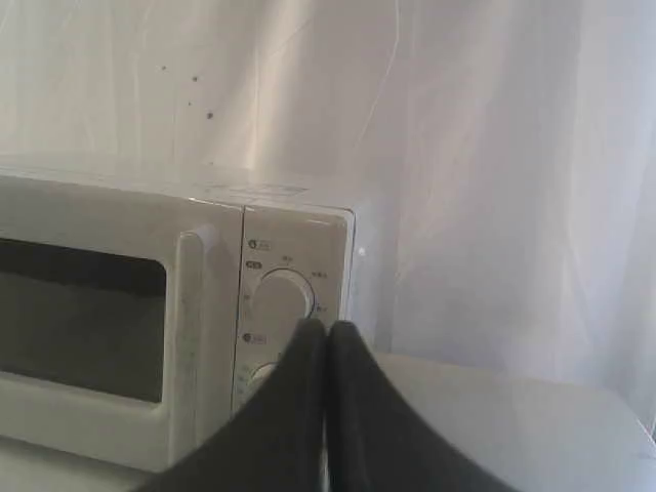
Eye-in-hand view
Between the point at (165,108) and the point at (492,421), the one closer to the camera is the point at (492,421).
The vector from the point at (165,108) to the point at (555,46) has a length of 0.61 m.
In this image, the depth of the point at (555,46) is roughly 0.72 m.
